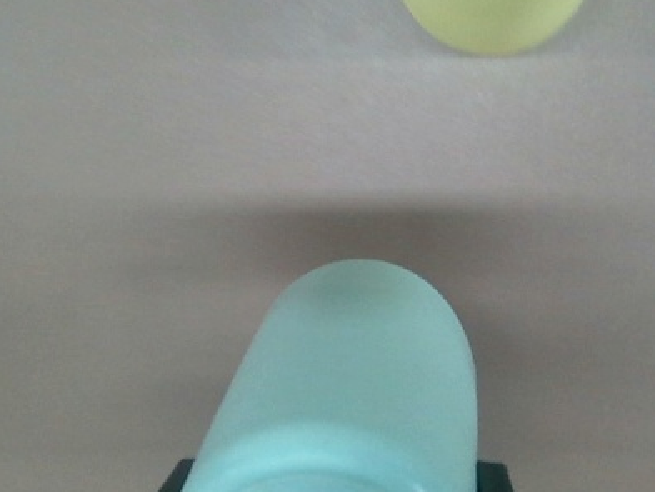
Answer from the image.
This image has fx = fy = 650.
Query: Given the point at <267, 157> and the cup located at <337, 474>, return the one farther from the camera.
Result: the point at <267, 157>
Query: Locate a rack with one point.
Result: not in view
